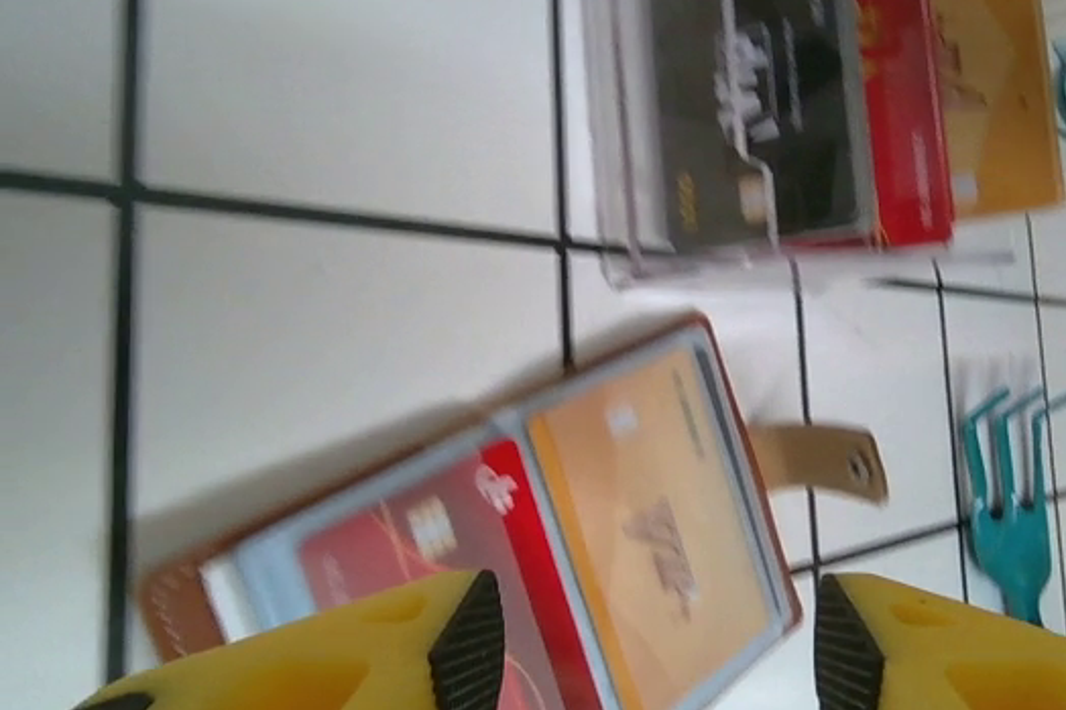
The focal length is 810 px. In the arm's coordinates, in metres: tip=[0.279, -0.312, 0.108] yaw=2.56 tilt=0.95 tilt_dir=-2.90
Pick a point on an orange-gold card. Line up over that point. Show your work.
Orange-gold card: pixel (639, 452)
Where the gripper would land: (356, 550)
Gap right in the picture ≈ 0.075 m
Gap up in the picture ≈ 0.019 m
Picture right, in the arm's axes = (cos(yaw), sin(yaw)) = (cos(2.56), sin(2.56)) = (-0.836, 0.549)
Picture up, in the arm's axes = (-sin(yaw), cos(yaw)) = (-0.549, -0.836)
Move = gap right * picture right + gap up * picture up = 0.075 * (-0.836, 0.549) + 0.019 * (-0.549, -0.836) = (-0.073, 0.025) m
Goal = tip + move = (0.279, -0.312) + (-0.073, 0.025) = (0.206, -0.287) m
Length of the move = sqrt((-0.073)^2 + 0.025^2) = 0.077 m
Lined up before moving (within 0.02 m)? 0.077 >= 0.02, so no
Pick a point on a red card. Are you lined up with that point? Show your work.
Red card: pixel (468, 515)
Where the gripper would land: (356, 550)
Gap right in the picture ≈ 0.026 m
Gap up in the picture ≈ 0.005 m
Picture right, in the arm's axes = (cos(yaw), sin(yaw)) = (cos(2.56), sin(2.56)) = (-0.836, 0.549)
Picture up, in the arm's axes = (-sin(yaw), cos(yaw)) = (-0.549, -0.836)
Move = gap right * picture right + gap up * picture up = 0.026 * (-0.836, 0.549) + 0.005 * (-0.549, -0.836) = (-0.024, 0.010) m
Goal = tip + move = (0.279, -0.312) + (-0.024, 0.010) = (0.255, -0.302) m
Length of the move = sqrt((-0.024)^2 + 0.010^2) = 0.026 m
Lined up (within 0.02 m)? 0.026 >= 0.02, so no
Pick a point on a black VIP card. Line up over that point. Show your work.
Black VIP card: pixel (776, 82)
Where the gripper would land: (356, 550)
Gap right in the picture ≈ 0.095 m
Gap up in the picture ≈ 0.118 m
Picture right, in the arm's axes = (cos(yaw), sin(yaw)) = (cos(2.56), sin(2.56)) = (-0.836, 0.549)
Picture up, in the arm's axes = (-sin(yaw), cos(yaw)) = (-0.549, -0.836)
Move = gap right * picture right + gap up * picture up = 0.095 * (-0.836, 0.549) + 0.118 * (-0.549, -0.836) = (-0.144, -0.046) m
Goal = tip + move = (0.279, -0.312) + (-0.144, -0.046) = (0.135, -0.358) m
Length of the move = sqrt((-0.144)^2 + (-0.046)^2) = 0.151 m
Lined up before moving (within 0.02 m)? 0.151 >= 0.02, so no
